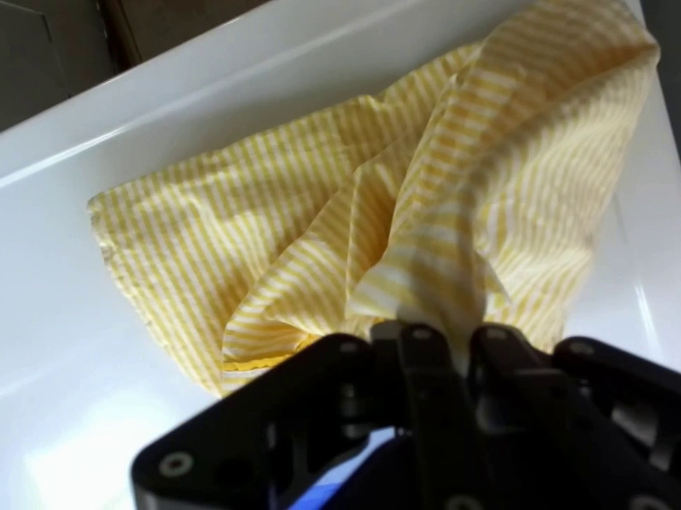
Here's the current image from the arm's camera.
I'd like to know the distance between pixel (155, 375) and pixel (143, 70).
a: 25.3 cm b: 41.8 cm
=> a
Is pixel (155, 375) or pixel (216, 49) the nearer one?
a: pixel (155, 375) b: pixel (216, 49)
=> b
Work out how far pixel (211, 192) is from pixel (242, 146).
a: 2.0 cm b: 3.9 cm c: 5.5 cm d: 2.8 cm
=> b
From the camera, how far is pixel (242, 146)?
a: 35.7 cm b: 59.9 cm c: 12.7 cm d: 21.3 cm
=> a
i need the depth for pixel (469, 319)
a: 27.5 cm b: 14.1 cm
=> b
